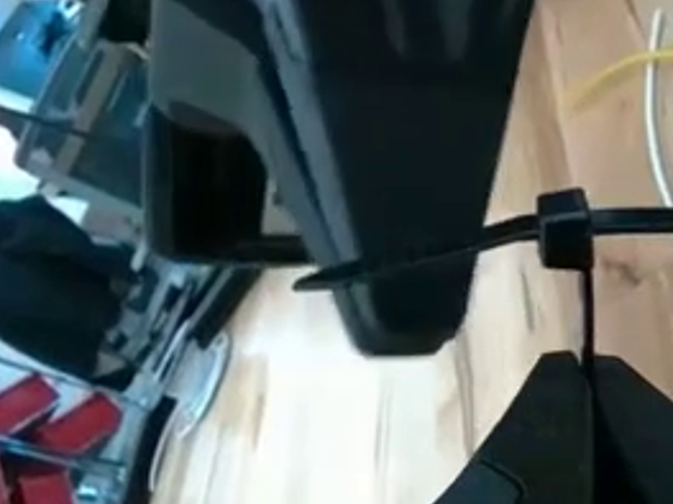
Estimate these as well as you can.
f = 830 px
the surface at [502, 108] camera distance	11.0 cm
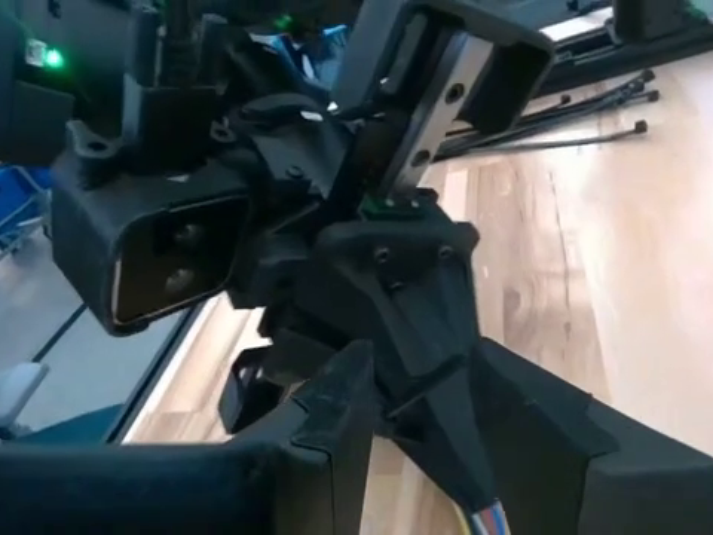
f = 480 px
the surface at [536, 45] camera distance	12.9 cm
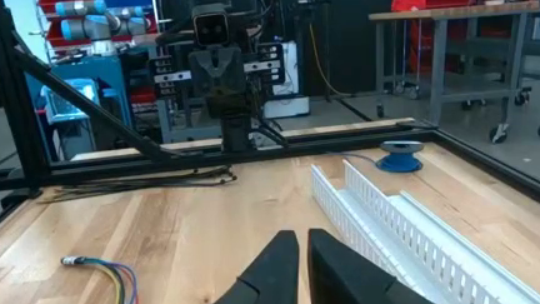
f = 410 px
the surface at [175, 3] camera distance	404.4 cm
